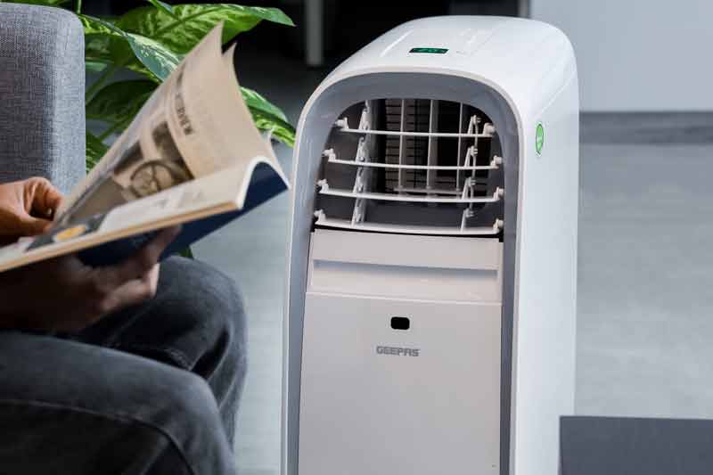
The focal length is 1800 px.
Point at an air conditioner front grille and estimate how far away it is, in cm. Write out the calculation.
Pixel: (413, 170)
Endpoints: (322, 168), (502, 174)
Size in the image = √((502 − 322)² + (174 − 168)²) = 180 px
True size ≈ 26.0 cm
Depth = focal length × true size / size in the image = 1800 × 26.0 / 180 = 260.0 cm
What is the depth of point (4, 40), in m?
2.625
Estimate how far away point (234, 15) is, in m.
3.212
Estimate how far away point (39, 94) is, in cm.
263.2
